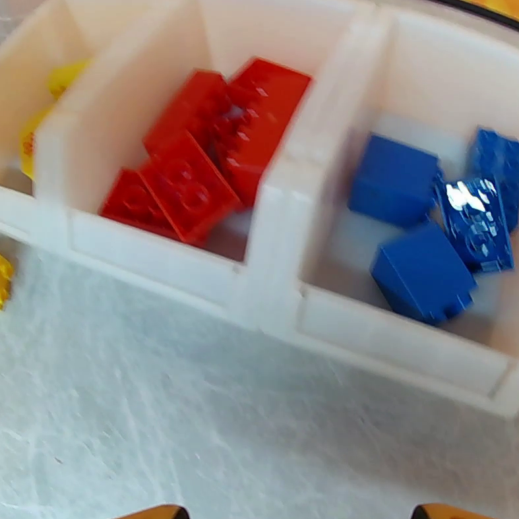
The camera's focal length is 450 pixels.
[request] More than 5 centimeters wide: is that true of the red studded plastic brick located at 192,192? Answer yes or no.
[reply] no
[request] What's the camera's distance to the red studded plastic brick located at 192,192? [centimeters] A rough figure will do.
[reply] 20 centimeters.
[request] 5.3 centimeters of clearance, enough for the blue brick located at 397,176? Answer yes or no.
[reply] yes
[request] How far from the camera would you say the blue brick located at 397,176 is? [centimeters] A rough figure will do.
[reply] About 21 centimeters.
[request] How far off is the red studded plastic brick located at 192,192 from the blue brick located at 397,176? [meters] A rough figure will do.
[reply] Approximately 0.10 meters.
